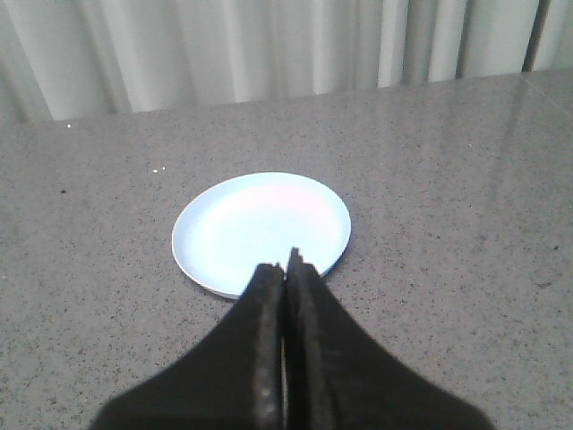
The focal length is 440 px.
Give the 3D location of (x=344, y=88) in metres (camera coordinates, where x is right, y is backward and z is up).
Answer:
(0.096, -0.742, 0.180)

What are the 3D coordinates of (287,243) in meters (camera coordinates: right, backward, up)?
(0.001, -0.456, -0.050)

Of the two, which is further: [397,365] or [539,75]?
[539,75]

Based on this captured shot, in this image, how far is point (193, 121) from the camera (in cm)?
68.2

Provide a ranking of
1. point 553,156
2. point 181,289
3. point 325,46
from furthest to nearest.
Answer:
point 325,46, point 553,156, point 181,289

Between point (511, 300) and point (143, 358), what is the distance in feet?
1.032

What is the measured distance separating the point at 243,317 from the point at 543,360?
336 mm

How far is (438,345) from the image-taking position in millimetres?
353

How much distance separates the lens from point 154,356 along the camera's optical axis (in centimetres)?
36.6

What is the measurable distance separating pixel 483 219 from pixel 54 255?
45.3 cm

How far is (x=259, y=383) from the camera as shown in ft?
0.215

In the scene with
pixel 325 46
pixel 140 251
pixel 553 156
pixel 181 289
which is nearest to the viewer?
pixel 181 289

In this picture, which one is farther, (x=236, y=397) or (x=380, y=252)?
(x=380, y=252)

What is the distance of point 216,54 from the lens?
2.230 ft

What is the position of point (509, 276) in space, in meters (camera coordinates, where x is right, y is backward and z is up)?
(0.201, -0.399, -0.073)

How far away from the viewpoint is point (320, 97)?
2.345 feet

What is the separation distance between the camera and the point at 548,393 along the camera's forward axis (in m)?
0.316

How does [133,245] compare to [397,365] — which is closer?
[397,365]

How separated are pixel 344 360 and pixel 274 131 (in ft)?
1.898

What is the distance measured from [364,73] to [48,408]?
618 mm

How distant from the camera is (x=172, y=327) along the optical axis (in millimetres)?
387

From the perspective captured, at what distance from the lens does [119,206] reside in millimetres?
527

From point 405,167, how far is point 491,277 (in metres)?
0.185
